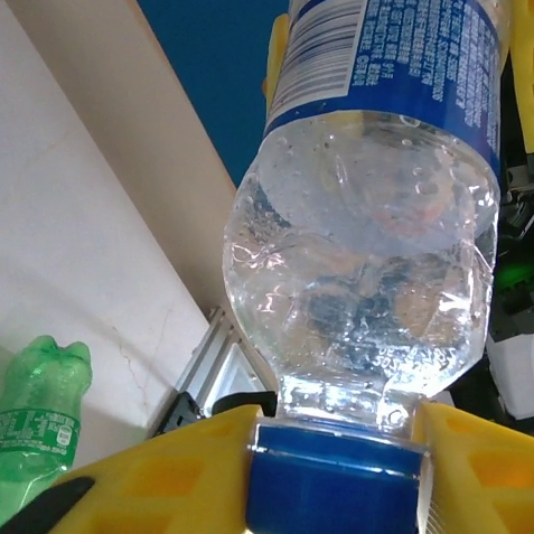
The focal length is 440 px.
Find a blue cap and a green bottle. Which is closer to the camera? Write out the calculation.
Blue cap: pixel (319, 483), depth ≈ 6.6 cm
Green bottle: pixel (28, 449), depth ≈ 30.5 cm
Comparison: 6.6 < 30.5
Closer: blue cap
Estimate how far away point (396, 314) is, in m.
0.075
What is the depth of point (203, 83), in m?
0.625
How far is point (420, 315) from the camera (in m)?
0.076
